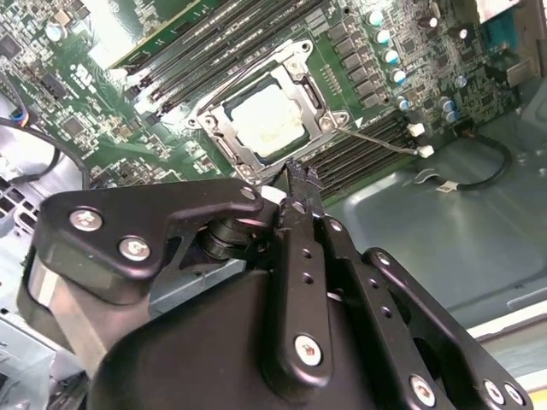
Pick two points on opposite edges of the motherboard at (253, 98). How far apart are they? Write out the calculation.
Real span ~ 34.9 cm
Opposite edges: (22, 98), (517, 98)
Span in pixels = 517 - 22 = 495 px
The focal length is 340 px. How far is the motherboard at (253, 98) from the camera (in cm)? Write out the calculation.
Depth = focal length * real span / span in pixels = 340 * 34.9 / 495 = 24.0 cm
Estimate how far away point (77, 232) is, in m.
0.07
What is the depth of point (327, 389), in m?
0.06
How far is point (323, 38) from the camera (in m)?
0.22
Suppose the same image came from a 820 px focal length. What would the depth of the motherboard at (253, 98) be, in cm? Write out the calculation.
Depth = focal length * real span / span in pixels = 820 * 34.9 / 495 = 57.8 cm
